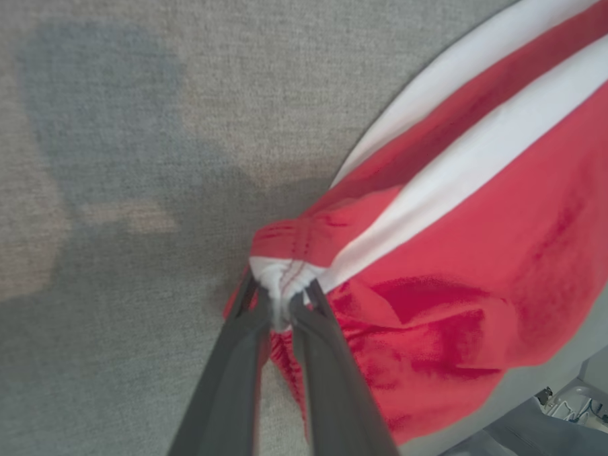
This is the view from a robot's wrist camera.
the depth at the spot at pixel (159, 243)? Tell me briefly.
Roughly 12.2 centimetres from the viewpoint.

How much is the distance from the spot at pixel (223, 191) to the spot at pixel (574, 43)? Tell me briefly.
Straight line: 21.0 centimetres.

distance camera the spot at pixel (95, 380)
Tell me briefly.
Maybe 12.4 centimetres.

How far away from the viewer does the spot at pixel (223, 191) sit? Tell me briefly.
Looks like 12.9 centimetres.

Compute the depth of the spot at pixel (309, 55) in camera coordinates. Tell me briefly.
Maybe 13.3 centimetres.

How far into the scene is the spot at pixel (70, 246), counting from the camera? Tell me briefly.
The depth is 10.8 centimetres.

